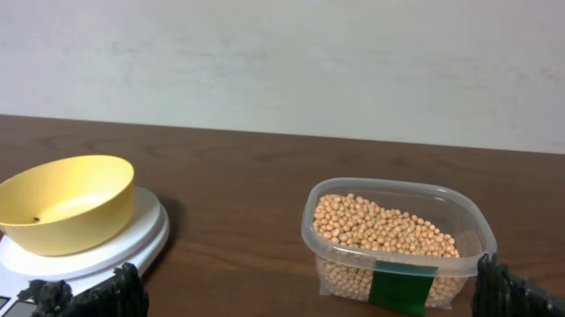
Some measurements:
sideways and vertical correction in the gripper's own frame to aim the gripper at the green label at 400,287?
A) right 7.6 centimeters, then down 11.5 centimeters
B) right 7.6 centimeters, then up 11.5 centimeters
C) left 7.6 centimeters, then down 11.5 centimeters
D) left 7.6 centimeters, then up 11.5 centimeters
A) right 7.6 centimeters, then down 11.5 centimeters
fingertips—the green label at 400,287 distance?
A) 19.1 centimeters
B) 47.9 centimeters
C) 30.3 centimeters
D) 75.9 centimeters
A) 19.1 centimeters
